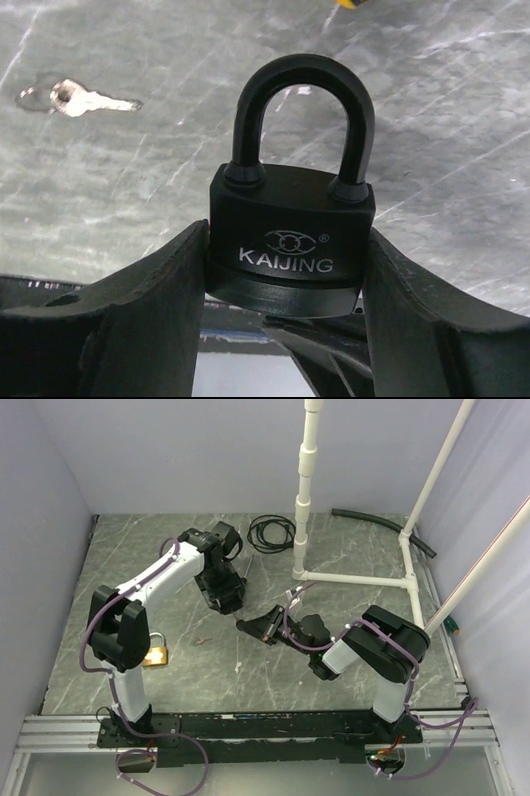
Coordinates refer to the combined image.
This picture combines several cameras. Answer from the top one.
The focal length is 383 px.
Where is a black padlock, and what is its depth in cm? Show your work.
Pixel: (292, 225)
Edge pixels: (285, 316), (300, 53)
Size in the image = sqrt((300 - 285)^2 + (316 - 53)^2) = 263 px
Actual size ≈ 8.6 cm
Distance = focal length * actual size / size in the image = 383 * 8.6 / 263 = 12.5 cm
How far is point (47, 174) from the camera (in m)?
0.241
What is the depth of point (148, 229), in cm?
29.5
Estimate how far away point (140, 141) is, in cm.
23.3
